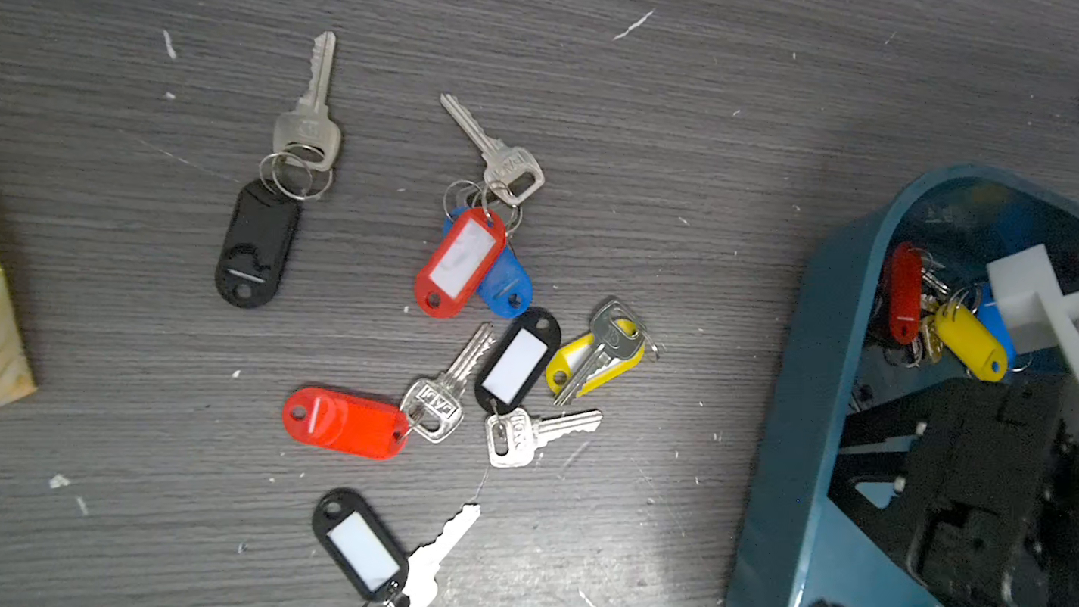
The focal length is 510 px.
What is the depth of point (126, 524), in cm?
19.6
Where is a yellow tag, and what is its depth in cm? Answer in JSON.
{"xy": [572, 353], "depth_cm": 23.0}
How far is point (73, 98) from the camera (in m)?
0.19
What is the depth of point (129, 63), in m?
0.19
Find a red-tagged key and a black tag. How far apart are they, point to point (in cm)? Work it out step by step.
Red-tagged key: at (466, 256), depth ≈ 21.1 cm
Black tag: at (264, 214), depth ≈ 20.0 cm
Offset across the image ≈ 7.8 cm
Depth offset = 21.1 − 20.0 = 1.1 cm
Distance = √(offset across the image² + depth offset²) = √(7.8² + 1.1²) = 7.9 cm
